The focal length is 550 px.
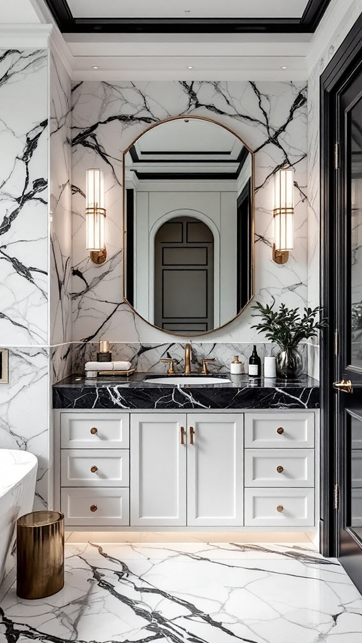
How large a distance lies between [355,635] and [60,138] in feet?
8.95

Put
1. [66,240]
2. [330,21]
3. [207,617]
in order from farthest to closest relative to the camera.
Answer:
[66,240]
[330,21]
[207,617]

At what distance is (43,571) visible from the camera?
7.62ft

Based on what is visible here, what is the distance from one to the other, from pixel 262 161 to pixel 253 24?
0.74 metres

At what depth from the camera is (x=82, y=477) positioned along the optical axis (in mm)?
2834

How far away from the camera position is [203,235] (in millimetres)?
3279

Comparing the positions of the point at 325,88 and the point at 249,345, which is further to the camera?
the point at 249,345

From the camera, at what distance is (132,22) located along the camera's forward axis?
288 cm

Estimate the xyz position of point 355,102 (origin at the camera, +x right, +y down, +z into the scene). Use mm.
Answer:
(764, -962, 2398)

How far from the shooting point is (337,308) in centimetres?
268

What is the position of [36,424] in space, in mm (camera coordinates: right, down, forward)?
(-730, 520, 2770)

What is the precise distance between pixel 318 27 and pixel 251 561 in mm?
2698

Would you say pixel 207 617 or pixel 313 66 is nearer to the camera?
pixel 207 617

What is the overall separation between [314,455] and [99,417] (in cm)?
113

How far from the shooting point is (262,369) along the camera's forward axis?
131 inches

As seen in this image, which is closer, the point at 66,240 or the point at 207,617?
the point at 207,617

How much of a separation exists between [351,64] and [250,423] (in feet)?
5.74

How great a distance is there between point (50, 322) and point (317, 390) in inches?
55.5

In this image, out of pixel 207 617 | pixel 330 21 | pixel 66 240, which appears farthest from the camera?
pixel 66 240

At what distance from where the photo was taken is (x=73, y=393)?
2.80m

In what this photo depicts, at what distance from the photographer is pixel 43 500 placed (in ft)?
9.05

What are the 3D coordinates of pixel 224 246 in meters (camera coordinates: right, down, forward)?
(0.26, -0.45, 3.28)

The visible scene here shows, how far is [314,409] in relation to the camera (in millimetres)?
2818
